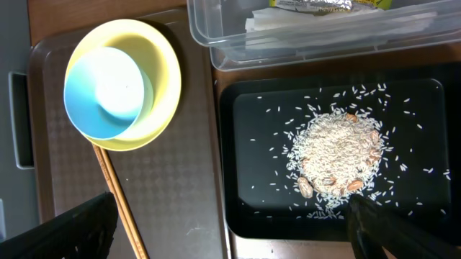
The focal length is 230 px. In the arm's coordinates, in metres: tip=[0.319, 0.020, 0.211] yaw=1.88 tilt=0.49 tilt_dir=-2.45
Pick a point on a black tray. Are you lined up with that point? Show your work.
Black tray: pixel (428, 85)
Where the gripper would land: (261, 158)
Error right in the image: about 0.194 m
Error up in the image: about 0.090 m
Image right, in the arm's axes = (cos(yaw), sin(yaw)) = (cos(1.88), sin(1.88)) = (-0.304, 0.953)
Image up, in the arm's axes = (-sin(yaw), cos(yaw)) = (-0.953, -0.304)
Move = error right * image right + error up * image up = 0.194 * (-0.304, 0.953) + 0.090 * (-0.953, -0.304) = (-0.145, 0.158) m
New position = tip + move = (0.319, 0.020) + (-0.145, 0.158) = (0.174, 0.178) m
Length of the move = sqrt((-0.145)^2 + 0.158^2) = 0.214 m
Lined up (within 0.02 m)? 0.214 >= 0.02, so no
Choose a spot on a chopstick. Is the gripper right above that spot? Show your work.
Chopstick: pixel (125, 215)
Where the gripper would land: (261, 158)
Error right in the image: about -0.200 m
Error up in the image: about -0.088 m
Image right, in the arm's axes = (cos(yaw), sin(yaw)) = (cos(1.88), sin(1.88)) = (-0.304, 0.953)
Image up, in the arm's axes = (-sin(yaw), cos(yaw)) = (-0.953, -0.304)
Move = error right * image right + error up * image up = -0.200 * (-0.304, 0.953) + (-0.088) * (-0.953, -0.304) = (0.145, -0.164) m
New position = tip + move = (0.319, 0.020) + (0.145, -0.164) = (0.464, -0.144) m
Length of the move = sqrt(0.145^2 + (-0.164)^2) = 0.219 m
Lined up (within 0.02 m)? 0.219 >= 0.02, so no
